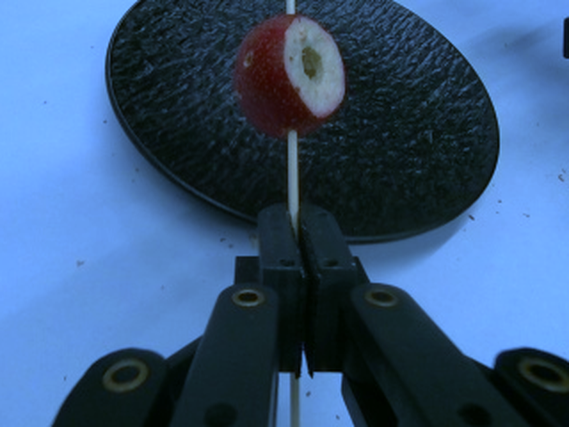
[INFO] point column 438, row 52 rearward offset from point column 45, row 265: 105 mm.
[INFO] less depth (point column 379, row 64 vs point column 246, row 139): Point column 246, row 139.
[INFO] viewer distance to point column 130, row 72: 179 mm.
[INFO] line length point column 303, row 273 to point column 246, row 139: 118 mm.
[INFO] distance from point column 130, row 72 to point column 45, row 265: 97 mm.
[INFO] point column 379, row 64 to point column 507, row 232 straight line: 121 mm.
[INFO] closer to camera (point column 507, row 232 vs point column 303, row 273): Point column 303, row 273.
